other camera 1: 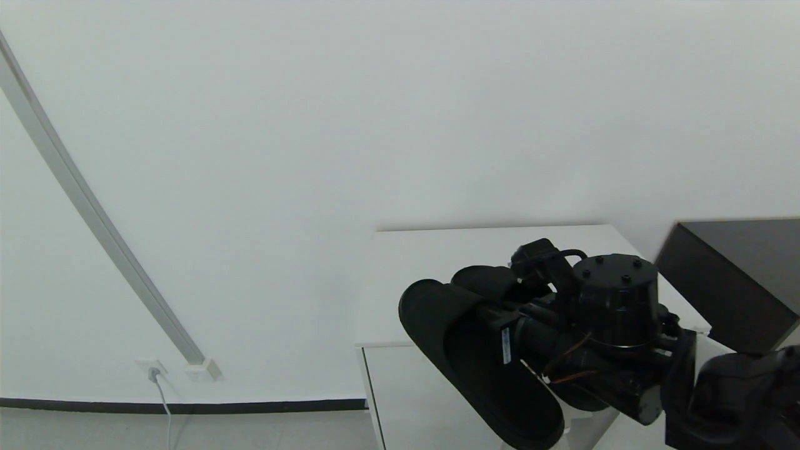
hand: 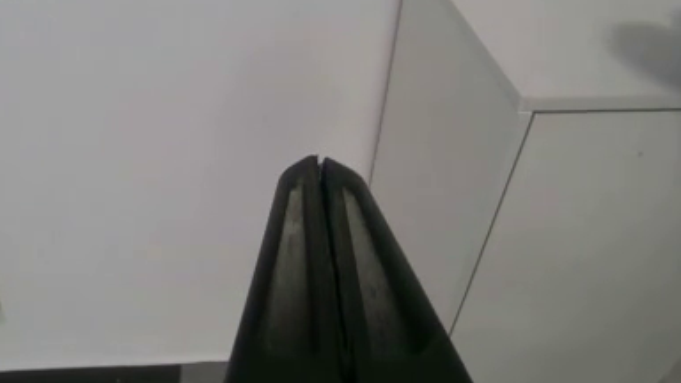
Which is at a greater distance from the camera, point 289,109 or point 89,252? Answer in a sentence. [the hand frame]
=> Point 89,252 sits farther back.
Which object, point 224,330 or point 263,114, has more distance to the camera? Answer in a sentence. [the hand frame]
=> The more distant is point 224,330.
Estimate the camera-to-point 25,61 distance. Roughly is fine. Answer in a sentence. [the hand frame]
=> The depth is 63cm.
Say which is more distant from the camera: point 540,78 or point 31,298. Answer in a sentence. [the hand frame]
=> Point 31,298 lies farther out.
